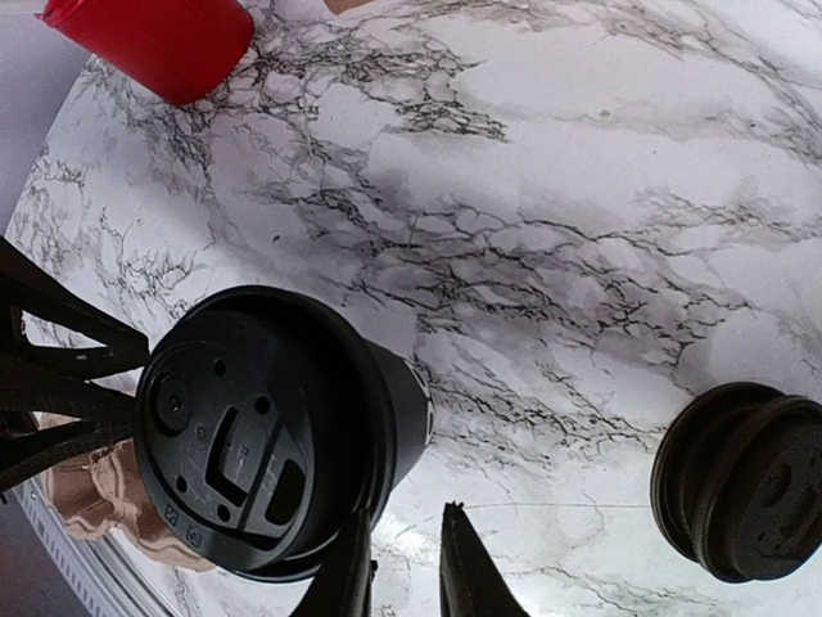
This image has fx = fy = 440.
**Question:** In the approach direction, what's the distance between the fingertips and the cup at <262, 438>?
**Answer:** 1.7 cm

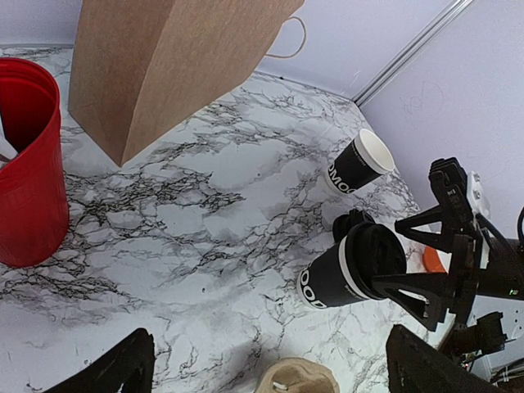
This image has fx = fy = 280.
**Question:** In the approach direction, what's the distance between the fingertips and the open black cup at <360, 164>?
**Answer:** 36.3 cm

